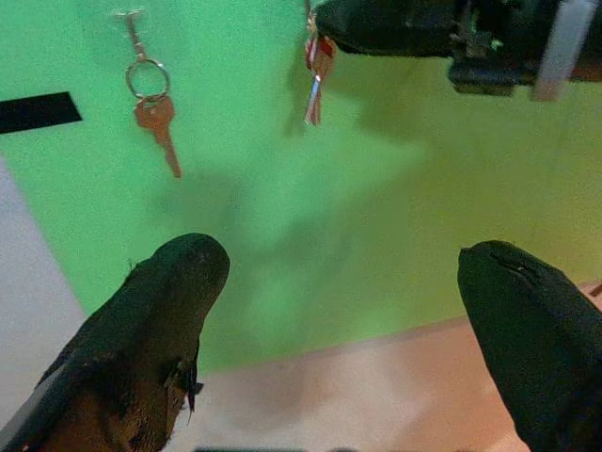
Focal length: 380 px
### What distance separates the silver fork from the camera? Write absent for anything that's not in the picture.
absent

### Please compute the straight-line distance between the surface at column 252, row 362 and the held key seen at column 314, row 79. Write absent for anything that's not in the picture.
0.26 meters

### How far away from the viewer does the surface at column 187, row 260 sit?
0.08 meters

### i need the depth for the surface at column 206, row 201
0.26 meters

